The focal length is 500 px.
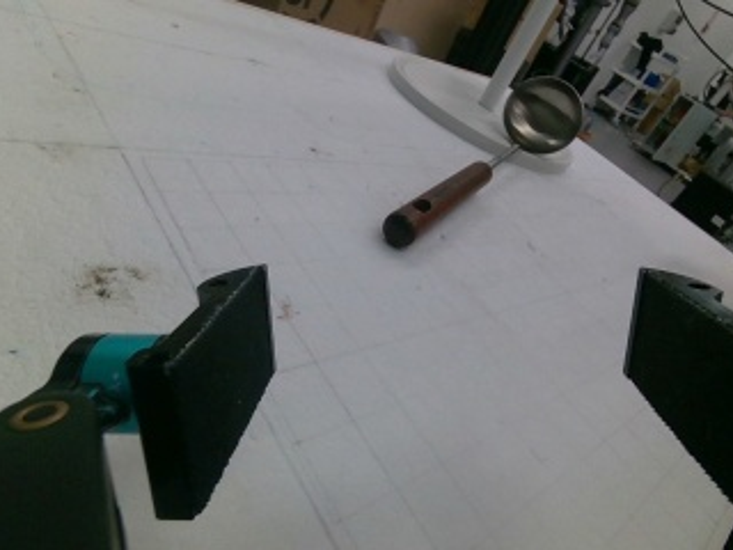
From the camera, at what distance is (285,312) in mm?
179

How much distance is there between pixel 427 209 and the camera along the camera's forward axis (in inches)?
9.97

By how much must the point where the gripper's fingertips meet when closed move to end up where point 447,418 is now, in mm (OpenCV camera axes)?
(10, 42, 58)

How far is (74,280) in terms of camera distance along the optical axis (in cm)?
15.5

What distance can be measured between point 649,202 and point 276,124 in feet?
1.478

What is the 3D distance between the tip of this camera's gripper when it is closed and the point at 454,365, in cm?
8.7

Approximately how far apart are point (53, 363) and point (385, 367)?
0.098m

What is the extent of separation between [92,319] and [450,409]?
116mm

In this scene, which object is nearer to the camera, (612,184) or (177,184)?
(177,184)

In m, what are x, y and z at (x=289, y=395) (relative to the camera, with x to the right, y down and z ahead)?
(-0.023, 0.037, 0.153)

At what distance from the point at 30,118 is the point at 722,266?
55.8 centimetres

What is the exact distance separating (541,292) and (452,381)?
110 millimetres

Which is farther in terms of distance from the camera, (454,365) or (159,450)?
(454,365)

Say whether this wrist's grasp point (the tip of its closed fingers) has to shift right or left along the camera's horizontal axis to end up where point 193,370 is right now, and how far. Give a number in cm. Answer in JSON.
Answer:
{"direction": "left", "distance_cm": 4.0}

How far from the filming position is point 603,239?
1.249 feet

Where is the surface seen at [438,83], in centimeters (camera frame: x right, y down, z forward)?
(7.4, -19.5, 50.1)

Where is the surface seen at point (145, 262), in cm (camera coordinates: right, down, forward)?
(-7.4, -0.4, 17.2)

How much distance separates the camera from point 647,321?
9.4 centimetres

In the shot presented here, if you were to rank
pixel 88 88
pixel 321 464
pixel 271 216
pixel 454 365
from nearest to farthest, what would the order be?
pixel 321 464, pixel 454 365, pixel 271 216, pixel 88 88

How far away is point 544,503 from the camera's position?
0.158 metres

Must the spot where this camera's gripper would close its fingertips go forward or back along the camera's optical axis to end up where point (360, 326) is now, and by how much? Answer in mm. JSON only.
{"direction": "forward", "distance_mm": 77}

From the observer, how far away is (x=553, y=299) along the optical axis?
0.268m

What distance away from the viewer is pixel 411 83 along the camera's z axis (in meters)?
0.452

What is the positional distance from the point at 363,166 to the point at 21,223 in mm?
180

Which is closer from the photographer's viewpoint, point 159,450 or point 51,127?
point 159,450

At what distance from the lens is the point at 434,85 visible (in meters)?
0.480

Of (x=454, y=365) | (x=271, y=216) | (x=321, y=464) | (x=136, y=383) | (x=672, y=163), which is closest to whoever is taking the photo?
(x=136, y=383)
